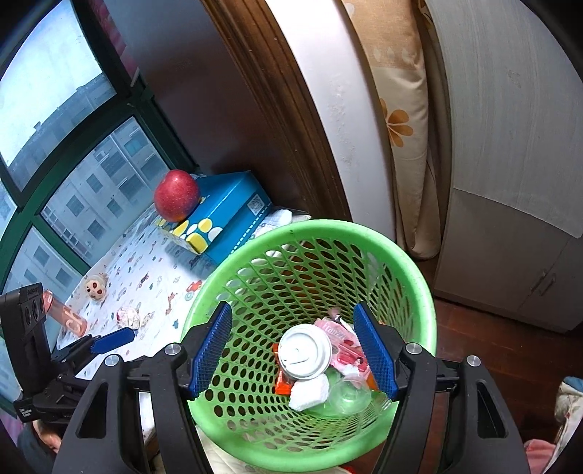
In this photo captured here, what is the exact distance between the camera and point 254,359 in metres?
0.320

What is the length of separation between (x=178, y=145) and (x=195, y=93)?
0.626 m

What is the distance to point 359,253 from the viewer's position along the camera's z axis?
0.255 m

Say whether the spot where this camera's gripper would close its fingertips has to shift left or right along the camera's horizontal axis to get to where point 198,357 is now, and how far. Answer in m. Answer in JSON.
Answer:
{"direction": "left", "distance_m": 0.036}

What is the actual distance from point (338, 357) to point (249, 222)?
0.884 feet

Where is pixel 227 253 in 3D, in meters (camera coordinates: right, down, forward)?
(-0.104, 0.009, 0.357)

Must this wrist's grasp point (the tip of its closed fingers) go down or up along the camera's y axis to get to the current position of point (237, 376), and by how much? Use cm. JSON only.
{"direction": "down", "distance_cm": 13.9}

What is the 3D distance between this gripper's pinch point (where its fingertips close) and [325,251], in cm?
16.5

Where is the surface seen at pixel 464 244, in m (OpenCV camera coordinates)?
(0.439, -0.010, 0.445)

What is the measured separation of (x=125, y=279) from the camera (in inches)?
21.11

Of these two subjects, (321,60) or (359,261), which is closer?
(359,261)

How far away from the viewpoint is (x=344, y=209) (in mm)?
416

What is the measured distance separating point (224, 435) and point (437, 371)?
18.5cm

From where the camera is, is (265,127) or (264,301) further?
(264,301)

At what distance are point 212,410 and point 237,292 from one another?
0.164m

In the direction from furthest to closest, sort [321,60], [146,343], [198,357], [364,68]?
[364,68], [146,343], [321,60], [198,357]

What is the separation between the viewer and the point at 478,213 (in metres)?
0.357

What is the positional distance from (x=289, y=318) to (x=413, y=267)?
256 millimetres

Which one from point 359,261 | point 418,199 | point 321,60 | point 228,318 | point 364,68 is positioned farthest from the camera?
point 418,199

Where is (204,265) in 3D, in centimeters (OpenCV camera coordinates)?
(-15.9, 3.2, 39.4)

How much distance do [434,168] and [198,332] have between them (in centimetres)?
76.0

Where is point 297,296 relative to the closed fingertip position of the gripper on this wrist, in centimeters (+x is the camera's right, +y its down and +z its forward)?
(1.0, 4.2, 23.1)

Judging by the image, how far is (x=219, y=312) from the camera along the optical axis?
0.103 metres

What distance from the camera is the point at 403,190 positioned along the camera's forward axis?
1.906 ft

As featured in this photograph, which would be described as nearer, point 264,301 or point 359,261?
point 359,261

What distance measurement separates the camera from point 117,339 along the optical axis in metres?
0.183

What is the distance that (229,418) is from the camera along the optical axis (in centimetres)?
17.9
